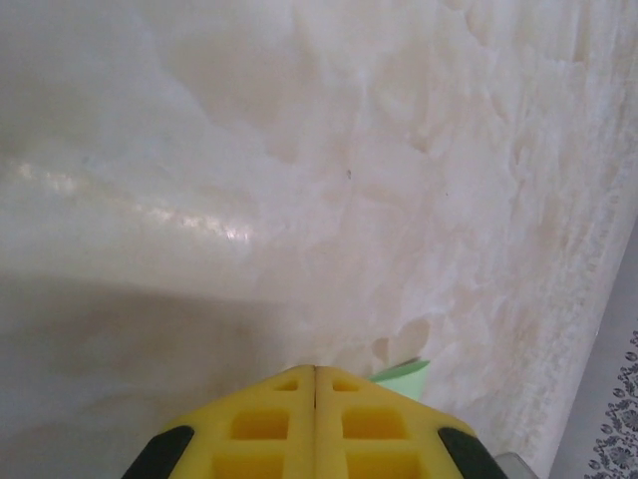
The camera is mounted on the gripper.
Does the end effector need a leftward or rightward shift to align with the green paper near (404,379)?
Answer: Right
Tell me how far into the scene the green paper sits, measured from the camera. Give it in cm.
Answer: ~15.2 cm
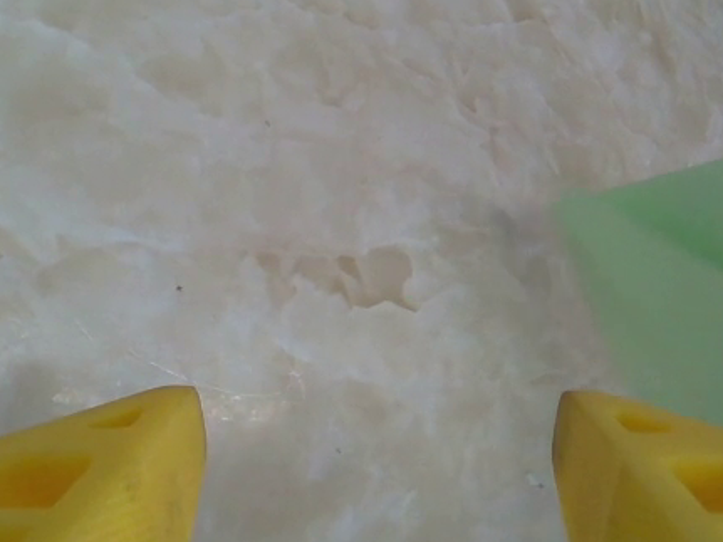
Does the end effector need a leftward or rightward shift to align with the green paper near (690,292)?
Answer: Right
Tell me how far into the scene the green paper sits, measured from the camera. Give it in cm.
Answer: ~26.9 cm
